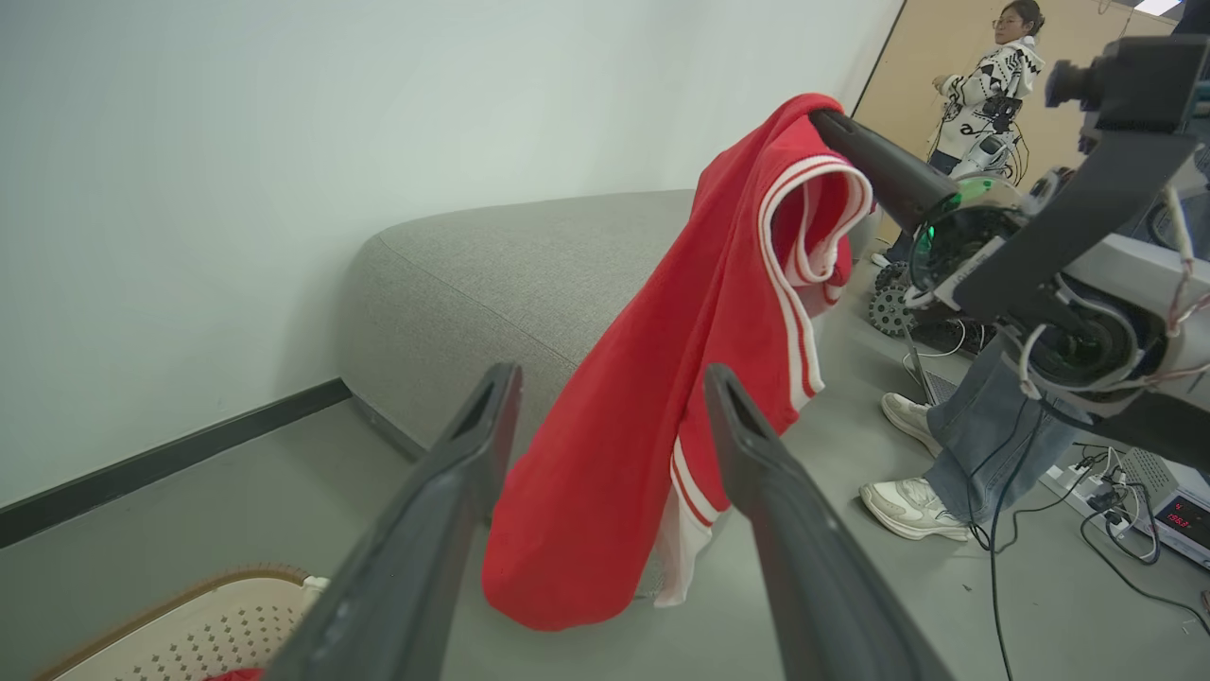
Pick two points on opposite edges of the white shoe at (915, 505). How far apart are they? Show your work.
True size: about 11.3 cm
Edge pixels: (914, 539), (916, 479)
Size in pixels = sqrt((916 - 914)^2 + (539 - 479)^2) = 60 px
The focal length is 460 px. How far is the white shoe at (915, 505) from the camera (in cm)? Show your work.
Distance from the camera = focal length * true size / size in pixels = 460 * 11.3 / 60 = 86.6 cm
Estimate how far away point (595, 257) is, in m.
0.623
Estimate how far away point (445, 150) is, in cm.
66.9
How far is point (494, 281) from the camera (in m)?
0.522
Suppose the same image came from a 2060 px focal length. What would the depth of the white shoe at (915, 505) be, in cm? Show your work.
Distance from the camera = focal length * true size / size in pixels = 2060 * 11.3 / 60 = 388.0 cm
